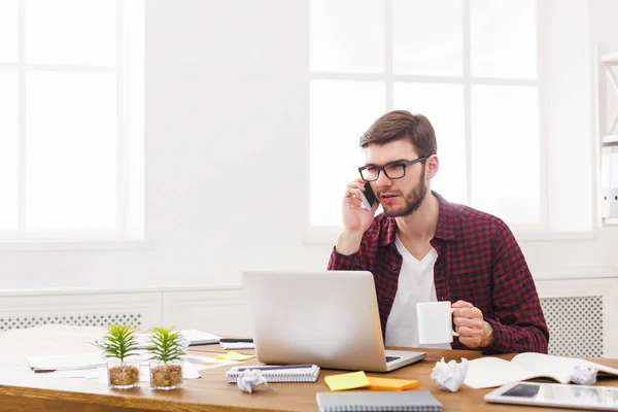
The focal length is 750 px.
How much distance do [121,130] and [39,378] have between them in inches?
81.3

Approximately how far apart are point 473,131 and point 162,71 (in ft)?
5.42

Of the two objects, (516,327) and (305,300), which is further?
(516,327)

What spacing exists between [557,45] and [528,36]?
0.16m

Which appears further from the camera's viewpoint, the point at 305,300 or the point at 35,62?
the point at 35,62

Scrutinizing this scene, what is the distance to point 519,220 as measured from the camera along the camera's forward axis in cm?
399

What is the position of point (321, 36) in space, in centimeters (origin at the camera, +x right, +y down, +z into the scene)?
(6, -85, 379)

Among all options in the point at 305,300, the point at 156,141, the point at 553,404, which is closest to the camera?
the point at 553,404

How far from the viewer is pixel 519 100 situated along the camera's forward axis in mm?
4027

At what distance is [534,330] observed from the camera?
2107mm

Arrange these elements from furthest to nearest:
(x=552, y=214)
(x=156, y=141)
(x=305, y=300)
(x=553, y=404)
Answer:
1. (x=552, y=214)
2. (x=156, y=141)
3. (x=305, y=300)
4. (x=553, y=404)

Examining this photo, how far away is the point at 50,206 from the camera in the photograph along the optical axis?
11.6 ft

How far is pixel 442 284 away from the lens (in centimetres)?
231

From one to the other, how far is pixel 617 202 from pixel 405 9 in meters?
1.43

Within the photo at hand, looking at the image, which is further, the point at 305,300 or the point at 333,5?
the point at 333,5

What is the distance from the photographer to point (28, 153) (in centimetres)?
352

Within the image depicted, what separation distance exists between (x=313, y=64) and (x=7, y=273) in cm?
175

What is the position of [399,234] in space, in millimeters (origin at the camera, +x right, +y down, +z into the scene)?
(294, 92, 2457)

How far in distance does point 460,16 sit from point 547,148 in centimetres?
83

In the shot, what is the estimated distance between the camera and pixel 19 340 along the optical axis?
2.23 meters

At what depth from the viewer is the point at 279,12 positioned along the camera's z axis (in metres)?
3.50

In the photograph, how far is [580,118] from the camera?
12.6 ft

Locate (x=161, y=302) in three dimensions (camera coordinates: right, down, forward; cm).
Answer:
(-65, 42, 330)
